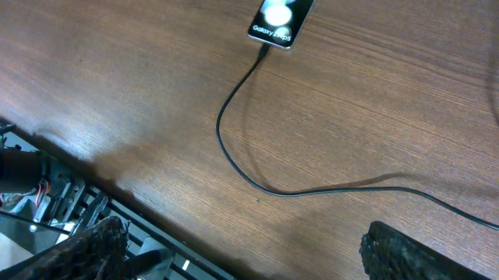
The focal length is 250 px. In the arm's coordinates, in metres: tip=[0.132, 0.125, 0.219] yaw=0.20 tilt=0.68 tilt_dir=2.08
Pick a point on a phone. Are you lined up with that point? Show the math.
Phone: at (281, 14)
Spot straight below the gripper: (292, 207)
Error right in the picture ≈ -0.007 m
Error up in the picture ≈ 0.272 m
Picture right, in the arm's axes = (cos(yaw), sin(yaw)) = (cos(0.20), sin(0.20)) = (0.980, 0.199)
Picture up, in the arm's axes = (-sin(yaw), cos(yaw)) = (-0.199, 0.980)
Move = error right × picture right + error up × picture up = -0.007 × (0.980, 0.199) + 0.272 × (-0.199, 0.980) = (-0.061, 0.265) m
Target = tip + move = (0.132, 0.125) + (-0.061, 0.265) = (0.071, 0.390) m
Length of the move = √((-0.061)² + 0.265²) = 0.272 m
Lined up (within 0.02 m)? 0.272 ≥ 0.02, so no
